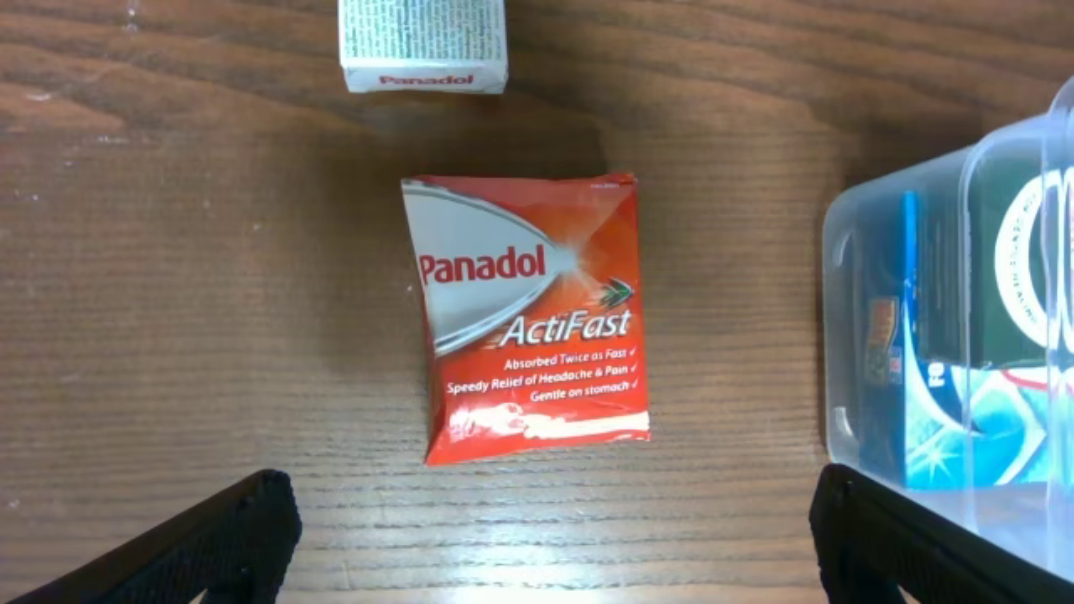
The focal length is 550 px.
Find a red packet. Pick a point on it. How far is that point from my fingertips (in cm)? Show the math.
Where the fingertips would meet: pixel (535, 495), depth ≈ 9.5 cm
Red packet: pixel (524, 242), depth ≈ 15.5 cm
Ahead = object depth − fingertip depth = 15.5 − 9.5 = 6.0 cm
Right of the fingertips ≈ -0.4 cm
Down from the fingertips ≈ -5.1 cm
Distance = √(ahead² + right² + down²) = √(6.0² + (-0.4)² + (-5.1)²) = 7.9 cm
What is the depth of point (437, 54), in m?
0.16
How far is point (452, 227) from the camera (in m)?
0.15
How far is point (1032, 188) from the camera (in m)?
0.15
